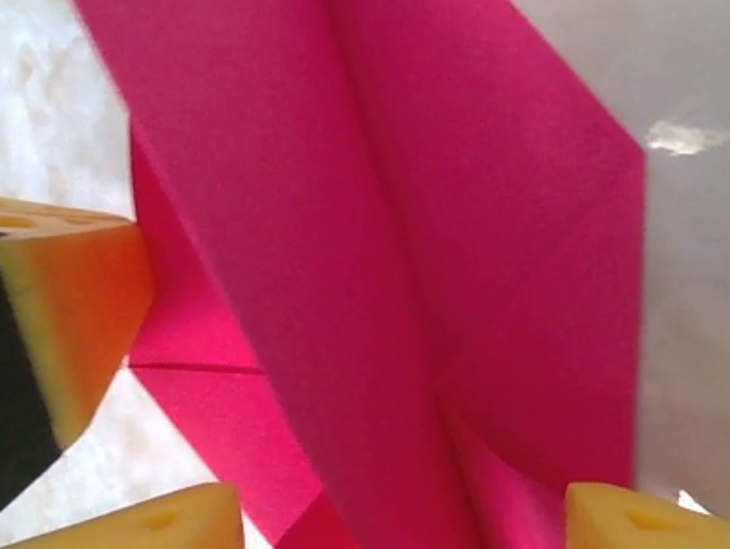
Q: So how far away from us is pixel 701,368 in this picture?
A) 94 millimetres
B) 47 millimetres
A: A
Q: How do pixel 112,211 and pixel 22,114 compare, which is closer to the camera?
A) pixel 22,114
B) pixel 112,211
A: B
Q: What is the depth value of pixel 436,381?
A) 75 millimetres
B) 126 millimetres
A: B
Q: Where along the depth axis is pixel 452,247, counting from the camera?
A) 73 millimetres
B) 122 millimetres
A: B
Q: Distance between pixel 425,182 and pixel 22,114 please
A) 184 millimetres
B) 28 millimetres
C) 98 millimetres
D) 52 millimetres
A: A
